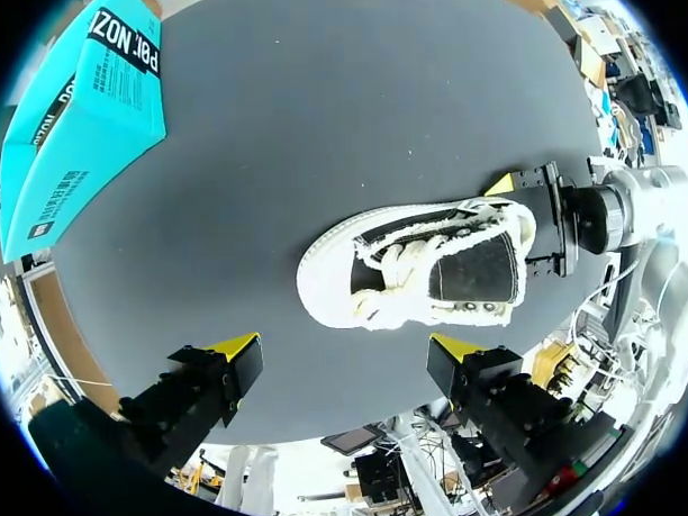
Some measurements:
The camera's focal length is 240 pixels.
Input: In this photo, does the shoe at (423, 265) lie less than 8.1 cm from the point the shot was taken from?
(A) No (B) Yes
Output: (A) No
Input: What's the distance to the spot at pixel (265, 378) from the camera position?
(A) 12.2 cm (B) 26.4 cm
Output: (B) 26.4 cm
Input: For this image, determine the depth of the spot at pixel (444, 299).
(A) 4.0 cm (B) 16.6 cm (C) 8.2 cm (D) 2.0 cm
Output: (B) 16.6 cm
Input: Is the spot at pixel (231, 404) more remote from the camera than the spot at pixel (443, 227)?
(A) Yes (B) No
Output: (B) No
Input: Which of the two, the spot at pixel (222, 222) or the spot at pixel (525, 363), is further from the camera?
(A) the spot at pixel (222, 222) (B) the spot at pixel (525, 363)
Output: (B) the spot at pixel (525, 363)
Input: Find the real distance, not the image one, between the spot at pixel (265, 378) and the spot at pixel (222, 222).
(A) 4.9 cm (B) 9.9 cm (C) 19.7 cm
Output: (C) 19.7 cm
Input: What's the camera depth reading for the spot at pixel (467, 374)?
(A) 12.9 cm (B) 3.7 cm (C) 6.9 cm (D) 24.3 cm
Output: (C) 6.9 cm
